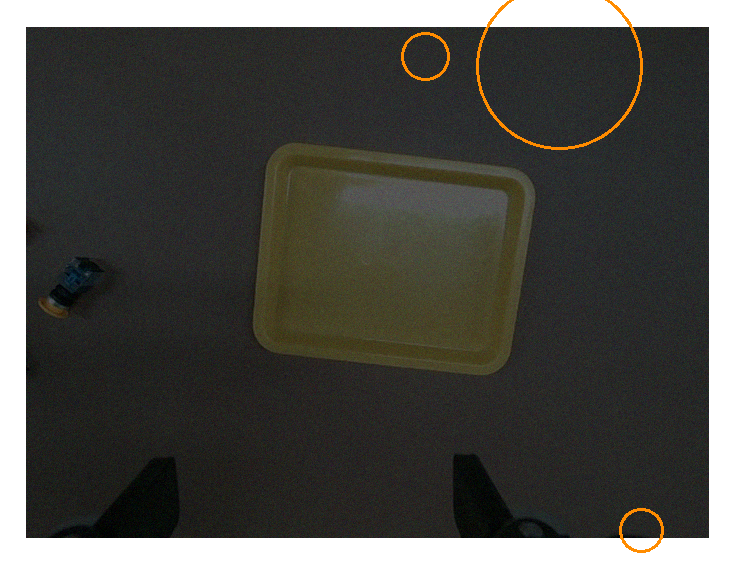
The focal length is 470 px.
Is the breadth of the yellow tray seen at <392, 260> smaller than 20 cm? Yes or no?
No.

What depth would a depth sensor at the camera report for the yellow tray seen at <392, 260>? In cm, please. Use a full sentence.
The yellow tray seen at <392, 260> lies at roughly 61.0 cm from the camera.

